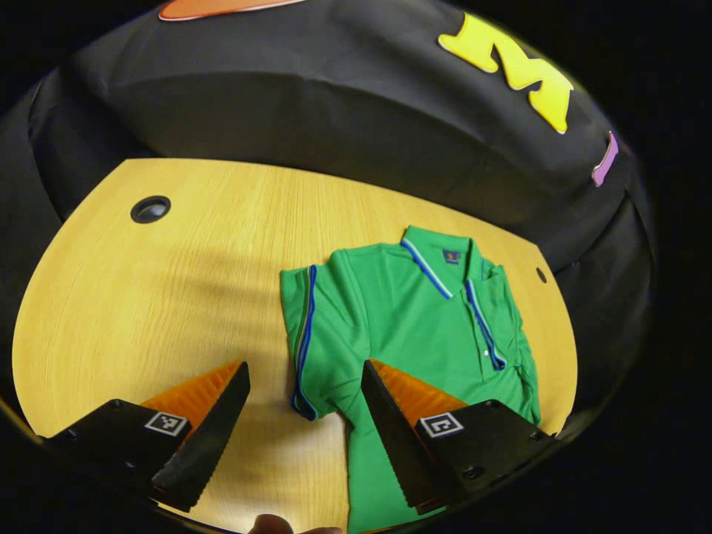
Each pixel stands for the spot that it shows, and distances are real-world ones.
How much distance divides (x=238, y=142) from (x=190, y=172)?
88mm

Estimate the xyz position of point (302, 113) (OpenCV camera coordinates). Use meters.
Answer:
(-0.061, -0.240, 0.256)

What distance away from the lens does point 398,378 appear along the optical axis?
0.12 m

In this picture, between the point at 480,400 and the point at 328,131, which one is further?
the point at 328,131

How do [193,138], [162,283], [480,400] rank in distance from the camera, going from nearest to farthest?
[162,283]
[480,400]
[193,138]

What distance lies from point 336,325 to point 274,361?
6.4 cm

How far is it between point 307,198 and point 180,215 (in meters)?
0.17

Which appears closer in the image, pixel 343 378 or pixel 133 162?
pixel 343 378

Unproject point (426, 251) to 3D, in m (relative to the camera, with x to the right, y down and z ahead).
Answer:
(0.098, -0.025, 0.319)

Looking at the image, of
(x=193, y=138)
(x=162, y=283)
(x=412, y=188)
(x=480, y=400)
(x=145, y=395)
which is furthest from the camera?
(x=412, y=188)

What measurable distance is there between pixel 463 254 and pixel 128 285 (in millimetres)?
445

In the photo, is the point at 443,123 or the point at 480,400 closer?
the point at 480,400

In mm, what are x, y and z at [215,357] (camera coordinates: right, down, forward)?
(-106, 82, 148)

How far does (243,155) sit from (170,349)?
1.058ft

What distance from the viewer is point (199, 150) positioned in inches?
10.49

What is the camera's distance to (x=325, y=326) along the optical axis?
19.5 cm

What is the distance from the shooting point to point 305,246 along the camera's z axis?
0.25 meters

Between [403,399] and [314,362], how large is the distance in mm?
91

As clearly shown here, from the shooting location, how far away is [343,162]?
13.67 inches

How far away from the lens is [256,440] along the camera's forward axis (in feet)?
0.40

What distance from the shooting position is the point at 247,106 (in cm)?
22.6

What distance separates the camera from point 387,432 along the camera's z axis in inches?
3.54

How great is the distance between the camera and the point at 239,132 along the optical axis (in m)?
0.26
